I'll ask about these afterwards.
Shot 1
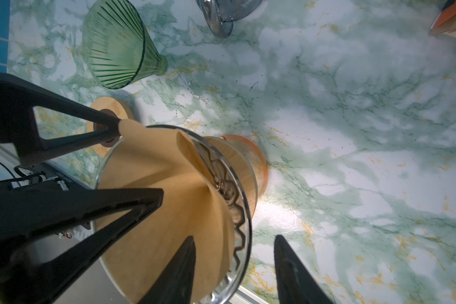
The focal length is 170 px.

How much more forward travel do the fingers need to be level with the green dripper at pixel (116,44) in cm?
It's 20.2cm.

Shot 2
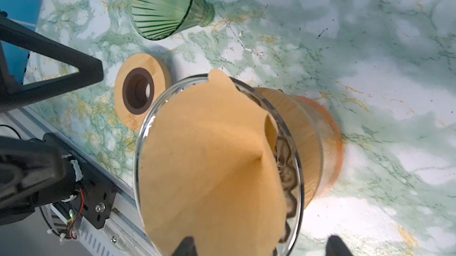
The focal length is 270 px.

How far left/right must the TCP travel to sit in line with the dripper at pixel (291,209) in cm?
Something like 1.7cm to the right.

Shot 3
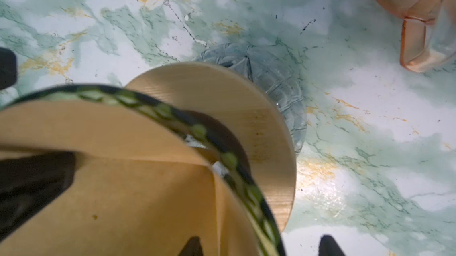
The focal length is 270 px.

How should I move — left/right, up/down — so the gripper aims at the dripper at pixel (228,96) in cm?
The move is 1.2cm to the left and 3.5cm up.

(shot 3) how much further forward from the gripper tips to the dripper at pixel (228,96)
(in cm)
It's 4.4cm.

